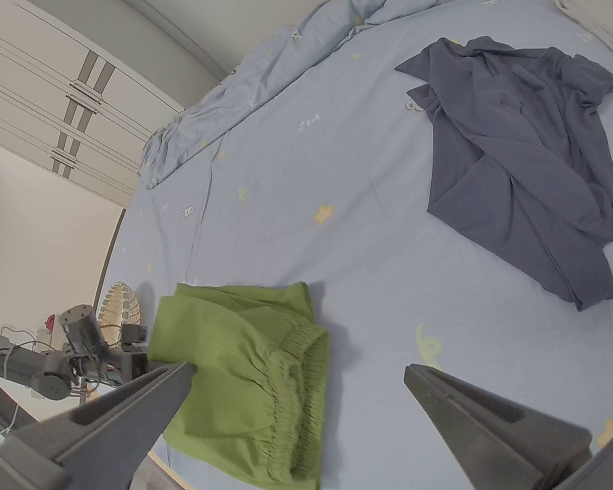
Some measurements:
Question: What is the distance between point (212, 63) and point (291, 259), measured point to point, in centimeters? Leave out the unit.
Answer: 171.8

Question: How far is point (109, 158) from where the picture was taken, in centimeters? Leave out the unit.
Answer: 141.6

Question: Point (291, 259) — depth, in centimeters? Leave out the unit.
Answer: 34.5

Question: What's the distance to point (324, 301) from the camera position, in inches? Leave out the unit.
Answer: 11.5

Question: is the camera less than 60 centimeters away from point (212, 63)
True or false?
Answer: false

